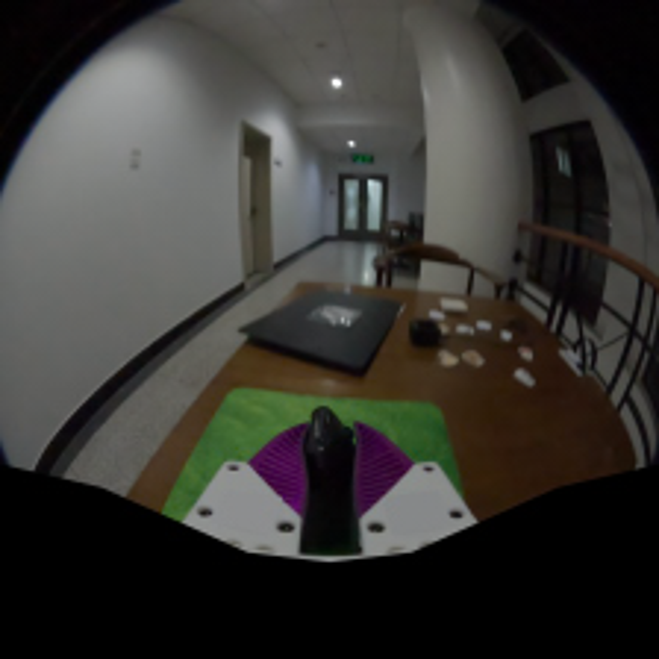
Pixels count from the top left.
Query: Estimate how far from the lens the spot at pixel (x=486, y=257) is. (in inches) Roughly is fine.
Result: The depth is 51 in.
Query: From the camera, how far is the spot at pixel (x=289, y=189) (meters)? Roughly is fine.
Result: The spot at pixel (x=289, y=189) sits about 3.82 m away.
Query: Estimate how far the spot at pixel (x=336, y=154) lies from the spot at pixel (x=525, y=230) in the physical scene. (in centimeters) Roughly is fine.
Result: The distance is about 600 cm.
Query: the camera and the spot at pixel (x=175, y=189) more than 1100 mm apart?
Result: Yes
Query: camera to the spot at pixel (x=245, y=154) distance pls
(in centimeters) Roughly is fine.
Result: Depth: 272 cm.
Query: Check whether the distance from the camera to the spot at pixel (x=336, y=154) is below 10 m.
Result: Yes
